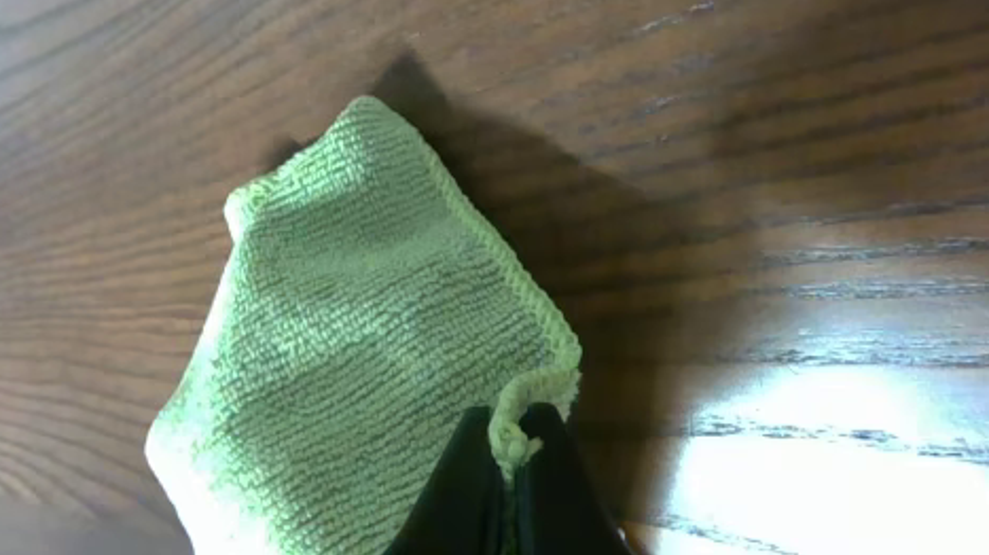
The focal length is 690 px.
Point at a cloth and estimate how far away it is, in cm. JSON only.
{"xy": [386, 325], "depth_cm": 13.5}
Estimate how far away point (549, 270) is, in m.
0.15
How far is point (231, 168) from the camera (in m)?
0.20
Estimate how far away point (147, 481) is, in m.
0.29
